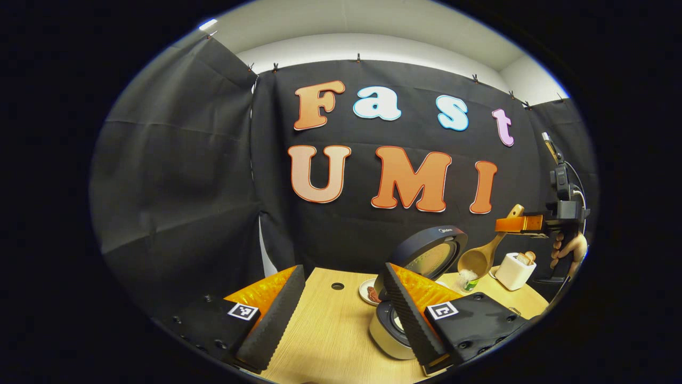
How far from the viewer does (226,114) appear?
2.047ft

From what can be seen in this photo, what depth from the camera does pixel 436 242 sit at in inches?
11.14

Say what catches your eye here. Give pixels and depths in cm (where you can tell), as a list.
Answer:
- white toaster (512, 271)
- wooden table (330, 330)
- small white dish (363, 292): 61.8 cm
- rice cooker (396, 326)
- wooden spoon (487, 250)

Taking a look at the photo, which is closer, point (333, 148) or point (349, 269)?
point (333, 148)

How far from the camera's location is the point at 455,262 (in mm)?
737

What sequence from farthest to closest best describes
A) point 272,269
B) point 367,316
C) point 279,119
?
point 272,269 → point 279,119 → point 367,316

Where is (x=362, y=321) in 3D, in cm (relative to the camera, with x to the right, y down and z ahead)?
(7.5, 49.5, 43.8)

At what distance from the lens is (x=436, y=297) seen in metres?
0.079

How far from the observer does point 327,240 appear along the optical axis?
886 millimetres

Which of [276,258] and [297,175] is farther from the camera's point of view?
[276,258]

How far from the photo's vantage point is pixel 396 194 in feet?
2.509

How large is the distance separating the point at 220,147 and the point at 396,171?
84.5 cm

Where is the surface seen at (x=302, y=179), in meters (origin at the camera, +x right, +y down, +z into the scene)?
(-0.196, -0.099, 0.870)

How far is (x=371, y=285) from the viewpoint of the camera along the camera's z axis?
2.222ft

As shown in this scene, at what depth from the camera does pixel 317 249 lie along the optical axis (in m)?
0.924

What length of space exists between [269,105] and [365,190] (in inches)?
32.01

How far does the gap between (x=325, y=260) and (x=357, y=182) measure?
537mm

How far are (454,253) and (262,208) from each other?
97.5 cm
